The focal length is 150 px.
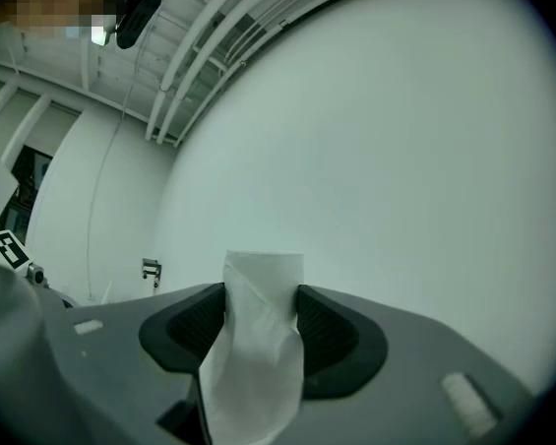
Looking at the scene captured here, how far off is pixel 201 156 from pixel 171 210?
16.87 inches

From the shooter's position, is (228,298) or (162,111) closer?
(228,298)

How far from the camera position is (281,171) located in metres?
0.260

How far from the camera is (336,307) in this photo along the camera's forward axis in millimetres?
63

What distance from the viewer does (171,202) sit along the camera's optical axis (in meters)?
0.900

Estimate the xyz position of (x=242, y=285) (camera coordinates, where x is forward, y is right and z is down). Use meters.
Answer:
(0.092, -0.023, 0.041)

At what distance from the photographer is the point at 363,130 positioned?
0.580 feet

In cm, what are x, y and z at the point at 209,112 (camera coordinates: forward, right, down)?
(101.2, -58.1, -95.2)

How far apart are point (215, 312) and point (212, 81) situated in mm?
1858

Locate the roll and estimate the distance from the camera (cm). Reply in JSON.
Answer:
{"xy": [263, 300], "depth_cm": 9.1}

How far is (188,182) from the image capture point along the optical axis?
2.278 ft

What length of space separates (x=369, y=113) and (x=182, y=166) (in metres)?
1.240

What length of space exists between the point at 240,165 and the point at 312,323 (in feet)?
1.206

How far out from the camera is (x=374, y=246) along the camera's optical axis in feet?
0.483

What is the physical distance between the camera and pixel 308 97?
0.853 ft

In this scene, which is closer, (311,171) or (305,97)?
(311,171)

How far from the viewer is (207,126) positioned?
0.840m

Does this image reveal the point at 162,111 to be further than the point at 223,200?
Yes
